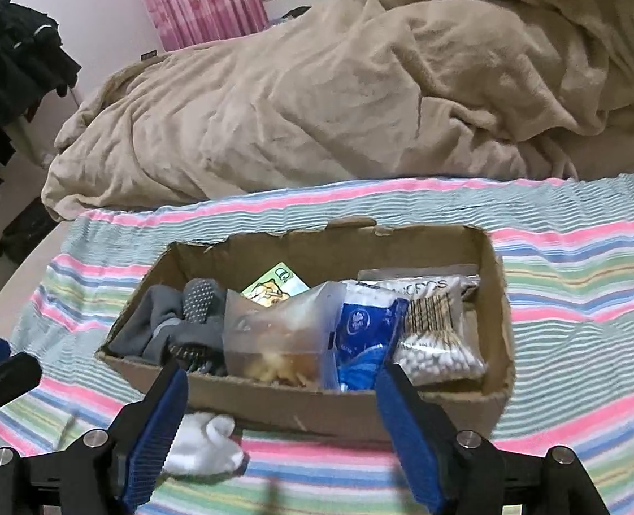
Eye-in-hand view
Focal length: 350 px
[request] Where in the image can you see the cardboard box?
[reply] [333, 407]
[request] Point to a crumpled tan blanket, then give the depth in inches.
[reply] [372, 95], 13.5 inches
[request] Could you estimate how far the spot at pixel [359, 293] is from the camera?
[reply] approximately 7.8 inches
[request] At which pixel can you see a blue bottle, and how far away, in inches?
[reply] not in the image
